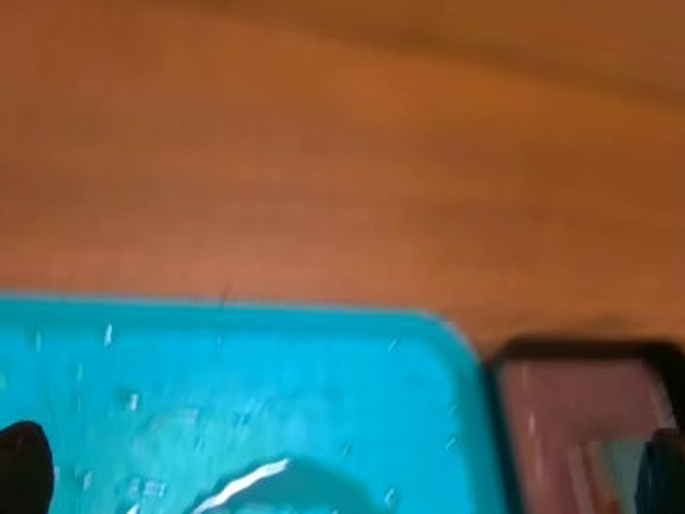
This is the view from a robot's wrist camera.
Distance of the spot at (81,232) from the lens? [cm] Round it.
Approx. 37cm
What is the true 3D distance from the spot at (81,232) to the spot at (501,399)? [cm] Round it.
Approx. 30cm
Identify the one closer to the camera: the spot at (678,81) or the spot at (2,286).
The spot at (2,286)
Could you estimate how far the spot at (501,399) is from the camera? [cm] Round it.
Approx. 42cm
